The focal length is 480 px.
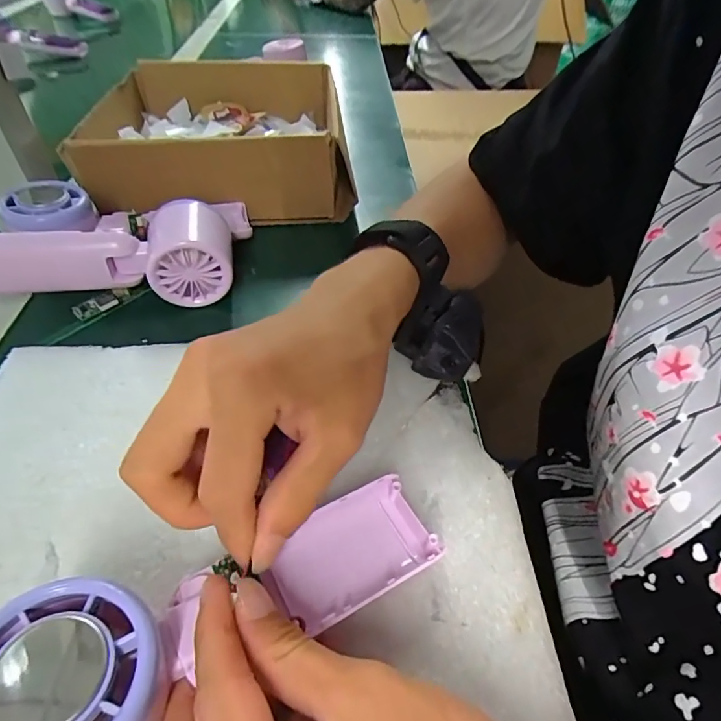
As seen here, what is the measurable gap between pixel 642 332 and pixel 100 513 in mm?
258

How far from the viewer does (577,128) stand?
0.822 feet

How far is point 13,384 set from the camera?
0.272m

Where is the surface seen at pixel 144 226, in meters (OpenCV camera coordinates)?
(-0.154, -0.096, 0.340)

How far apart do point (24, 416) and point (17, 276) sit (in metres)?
0.104

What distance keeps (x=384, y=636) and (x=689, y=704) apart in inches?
4.64

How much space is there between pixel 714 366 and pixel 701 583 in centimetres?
8.6

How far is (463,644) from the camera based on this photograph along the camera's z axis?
0.616ft

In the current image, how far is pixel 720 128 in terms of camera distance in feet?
0.595

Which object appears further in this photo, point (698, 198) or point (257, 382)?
point (698, 198)

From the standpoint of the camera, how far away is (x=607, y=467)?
0.749 feet

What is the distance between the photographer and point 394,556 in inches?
8.10

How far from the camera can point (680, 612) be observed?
197 mm

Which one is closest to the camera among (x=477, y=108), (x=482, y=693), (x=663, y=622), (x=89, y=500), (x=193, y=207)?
(x=482, y=693)

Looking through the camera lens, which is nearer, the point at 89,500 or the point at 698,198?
the point at 698,198

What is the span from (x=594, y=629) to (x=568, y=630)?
1.3 cm

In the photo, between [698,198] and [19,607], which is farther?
[698,198]

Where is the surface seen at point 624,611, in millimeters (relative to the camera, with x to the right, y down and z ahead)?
(122, 116, 221)

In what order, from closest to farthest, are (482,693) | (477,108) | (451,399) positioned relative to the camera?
(482,693) → (451,399) → (477,108)

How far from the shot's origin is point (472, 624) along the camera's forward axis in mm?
192

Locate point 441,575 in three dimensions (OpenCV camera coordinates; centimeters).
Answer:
(3.5, 9.2, 20.5)

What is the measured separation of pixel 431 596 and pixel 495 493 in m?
0.058

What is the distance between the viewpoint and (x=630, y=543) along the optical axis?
0.213 m
